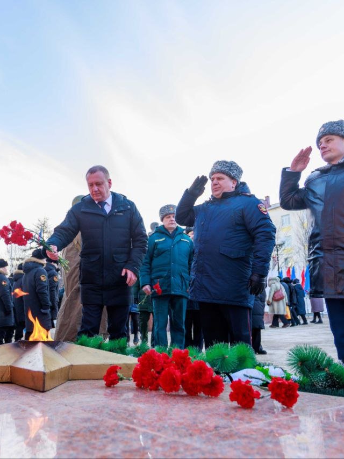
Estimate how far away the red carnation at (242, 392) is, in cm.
181.0
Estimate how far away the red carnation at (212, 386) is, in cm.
205.3
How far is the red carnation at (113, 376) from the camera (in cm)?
234.2
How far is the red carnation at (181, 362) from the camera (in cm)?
233.4
